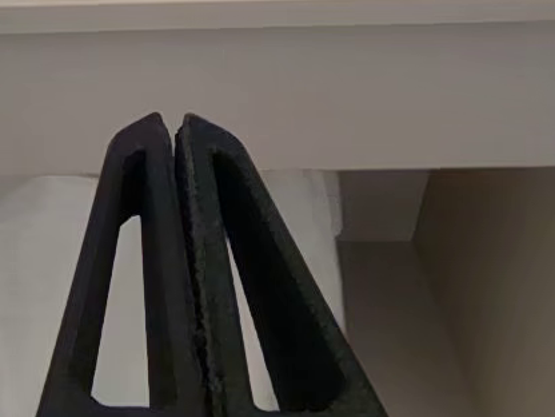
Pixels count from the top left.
what is distance of pixel 246,16 to the camera
(in centimeters) Use a full sentence.
Answer:
The z-distance from the camera to pixel 246,16 is 37.6 centimetres.
camera distance: pixel 467,75 less than pixel 54,27?
Answer:
no
how far is pixel 246,16 from pixel 496,358 in real life
(in centimeters) Use a full sentence.
Answer:
The distance separating pixel 496,358 and pixel 246,16 is roughly 50.8 centimetres.
